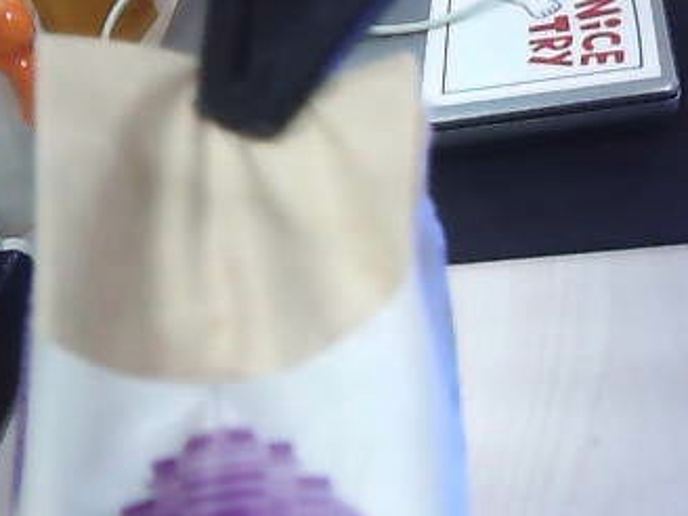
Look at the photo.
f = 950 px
Give me the depth of the surface at (282, 68). I need it in meters. -> 0.117 metres
Compute the depth of the surface at (294, 227) in camera coordinates. I need it in meters. -> 0.106 metres
what is distance of the surface at (105, 462) to the camera
I need it in meters. -> 0.088 metres
Compute the depth of the surface at (672, 384) in camera coordinates. I need it in meters. -> 0.285 metres
Measure the straight-line distance from the surface at (11, 28) to the surface at (294, 227). I need it in meters. -> 0.296 metres
The surface at (590, 424): less than 0.7 metres from camera? True or false? -> true
Depth order question: does the surface at (11, 28) come after the surface at (391, 334) going away from the camera? True or false? -> true
how far is it the surface at (391, 334) to the surface at (105, 462)
I need it in meters. -> 0.030 metres
